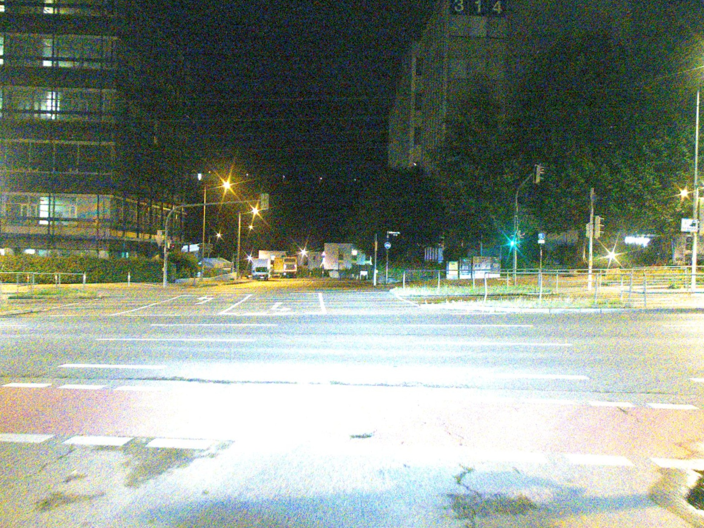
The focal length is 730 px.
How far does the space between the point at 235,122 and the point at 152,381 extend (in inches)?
790

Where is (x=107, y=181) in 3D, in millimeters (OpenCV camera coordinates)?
(-18608, -5970, 56361)

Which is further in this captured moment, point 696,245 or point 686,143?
point 696,245

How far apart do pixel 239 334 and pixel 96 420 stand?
820 centimetres

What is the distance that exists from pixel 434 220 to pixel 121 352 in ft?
130

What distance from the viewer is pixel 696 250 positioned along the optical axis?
50956 millimetres

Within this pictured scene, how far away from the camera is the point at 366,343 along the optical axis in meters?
13.7

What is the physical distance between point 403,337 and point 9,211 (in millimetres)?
50070

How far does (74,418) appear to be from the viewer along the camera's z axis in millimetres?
7162

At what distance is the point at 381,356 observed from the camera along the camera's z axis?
39.0ft

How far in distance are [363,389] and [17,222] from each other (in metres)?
55.6

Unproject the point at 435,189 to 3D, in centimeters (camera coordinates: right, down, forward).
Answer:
(610, -518, 5353)

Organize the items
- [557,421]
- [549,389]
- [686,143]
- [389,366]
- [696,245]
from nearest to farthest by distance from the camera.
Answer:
[557,421]
[549,389]
[389,366]
[686,143]
[696,245]

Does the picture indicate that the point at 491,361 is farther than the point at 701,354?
No

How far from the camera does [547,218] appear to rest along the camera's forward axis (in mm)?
51714

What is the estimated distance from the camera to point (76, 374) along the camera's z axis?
32.7 feet

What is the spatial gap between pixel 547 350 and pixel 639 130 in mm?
38854

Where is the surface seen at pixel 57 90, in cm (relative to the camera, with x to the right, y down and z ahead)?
(-2228, -1255, 5613)

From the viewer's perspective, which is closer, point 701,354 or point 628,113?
point 701,354

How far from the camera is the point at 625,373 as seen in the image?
1043cm

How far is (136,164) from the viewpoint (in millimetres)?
61656

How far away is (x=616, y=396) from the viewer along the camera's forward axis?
28.8 feet

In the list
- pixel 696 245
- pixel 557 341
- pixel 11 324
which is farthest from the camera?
pixel 696 245
